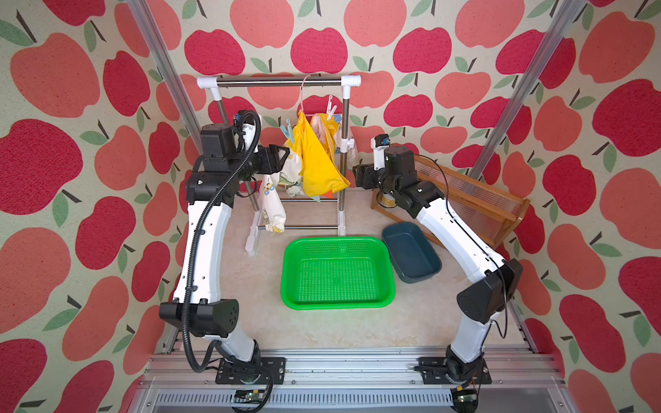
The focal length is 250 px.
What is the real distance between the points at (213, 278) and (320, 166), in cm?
47.6
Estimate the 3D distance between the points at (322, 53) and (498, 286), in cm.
83.0
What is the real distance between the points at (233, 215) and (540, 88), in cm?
124.7
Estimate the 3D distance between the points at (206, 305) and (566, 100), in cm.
106.2
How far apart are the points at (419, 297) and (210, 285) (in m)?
0.73
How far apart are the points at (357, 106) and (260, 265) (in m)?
0.72
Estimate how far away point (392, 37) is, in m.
0.80
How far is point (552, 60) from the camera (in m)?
0.79
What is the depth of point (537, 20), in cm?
74.4
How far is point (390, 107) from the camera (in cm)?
96.5
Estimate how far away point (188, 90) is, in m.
0.90
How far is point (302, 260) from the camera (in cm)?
98.8
